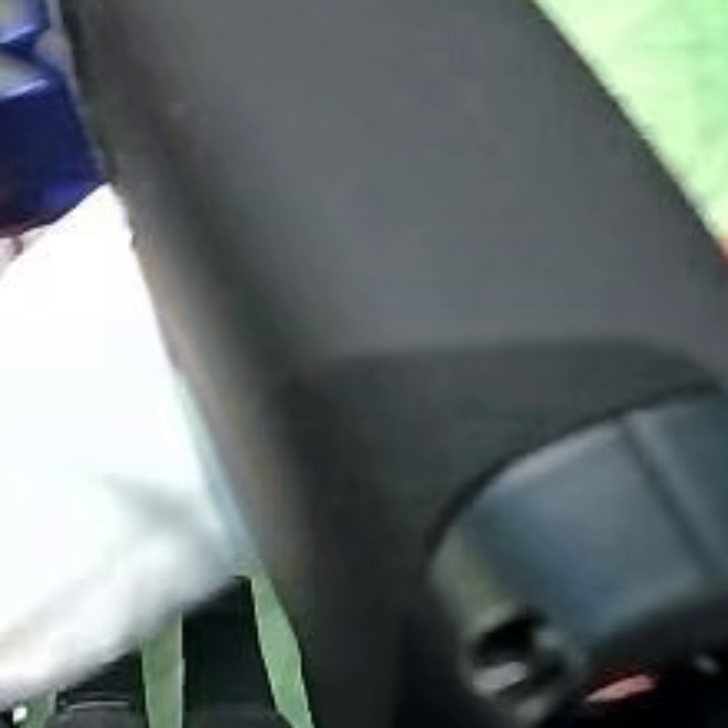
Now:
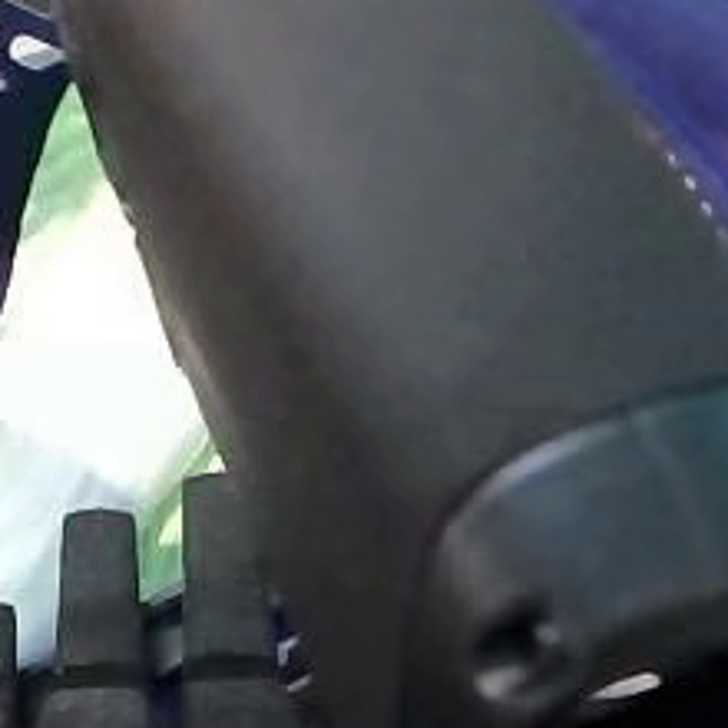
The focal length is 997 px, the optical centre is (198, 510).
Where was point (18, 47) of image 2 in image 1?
hidden
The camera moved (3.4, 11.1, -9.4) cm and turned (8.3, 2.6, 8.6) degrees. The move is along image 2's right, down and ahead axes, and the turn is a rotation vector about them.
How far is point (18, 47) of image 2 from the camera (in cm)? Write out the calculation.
In image 1: hidden, so can't triangulate
Estimated depth ≈ 38.4 cm
